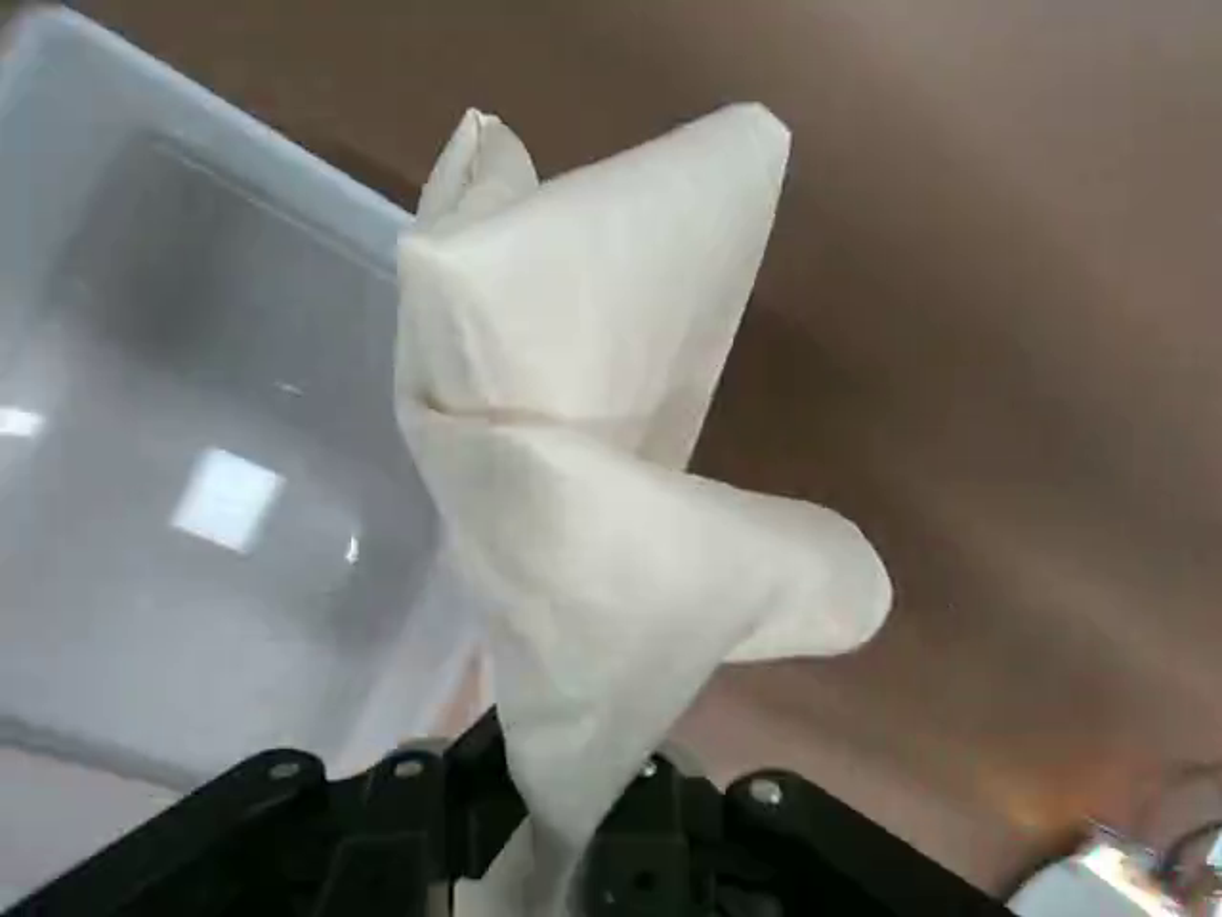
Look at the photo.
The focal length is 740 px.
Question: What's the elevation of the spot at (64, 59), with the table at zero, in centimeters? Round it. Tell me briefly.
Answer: It's 9 centimetres up.

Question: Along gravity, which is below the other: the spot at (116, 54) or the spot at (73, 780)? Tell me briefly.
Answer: The spot at (73, 780) is lower.

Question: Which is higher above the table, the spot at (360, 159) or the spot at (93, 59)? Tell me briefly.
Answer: It's the spot at (93, 59).

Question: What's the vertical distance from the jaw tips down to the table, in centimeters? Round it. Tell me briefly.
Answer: I'd estimate 27 centimetres.

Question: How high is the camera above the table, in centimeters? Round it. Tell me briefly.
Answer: It's 41 centimetres up.

